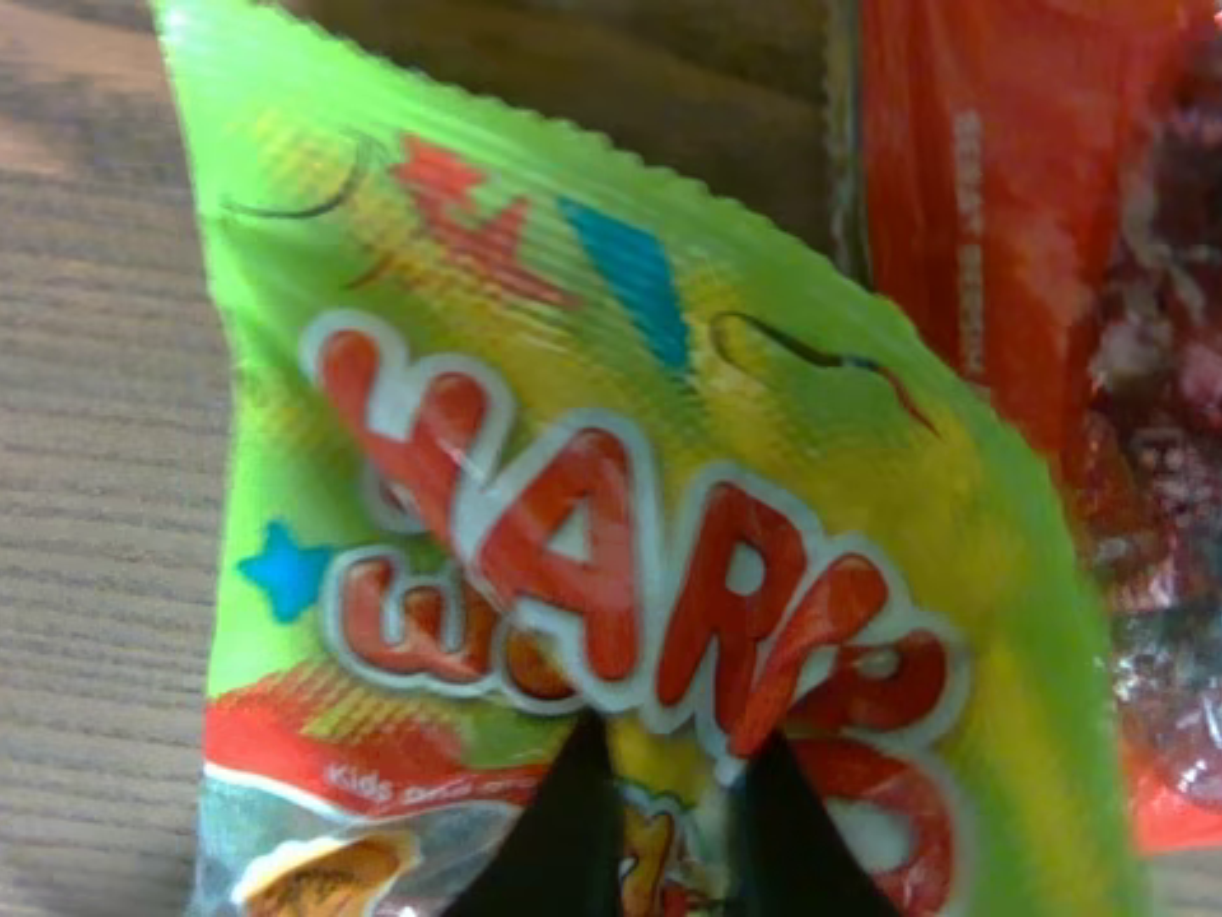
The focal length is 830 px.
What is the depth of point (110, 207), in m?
0.09
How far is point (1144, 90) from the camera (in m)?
0.09
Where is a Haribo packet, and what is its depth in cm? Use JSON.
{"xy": [632, 492], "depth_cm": 8.1}
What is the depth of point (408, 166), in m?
0.08
